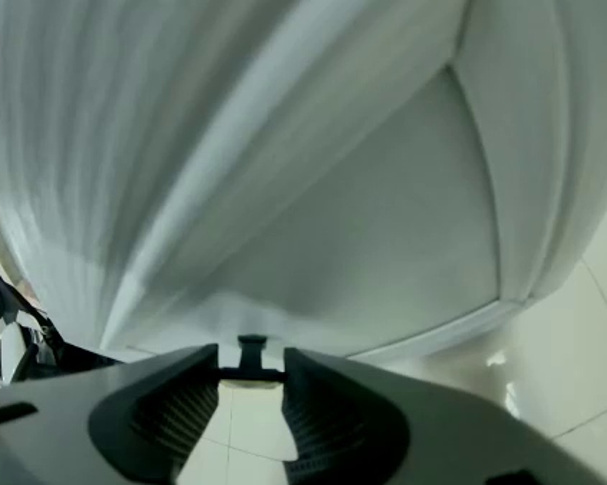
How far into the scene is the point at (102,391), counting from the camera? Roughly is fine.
~38 millimeters
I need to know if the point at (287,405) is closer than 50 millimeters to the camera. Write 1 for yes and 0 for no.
0
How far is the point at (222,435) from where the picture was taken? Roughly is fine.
~491 millimeters
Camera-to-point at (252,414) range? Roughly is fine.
~490 millimeters
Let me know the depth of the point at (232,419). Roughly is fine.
~505 millimeters
